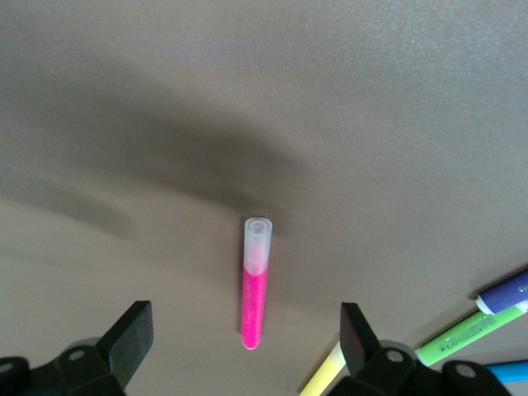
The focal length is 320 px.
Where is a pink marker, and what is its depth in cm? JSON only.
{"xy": [257, 233], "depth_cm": 18.0}
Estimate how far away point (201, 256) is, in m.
0.20
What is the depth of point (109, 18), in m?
0.12
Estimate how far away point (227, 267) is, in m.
0.21
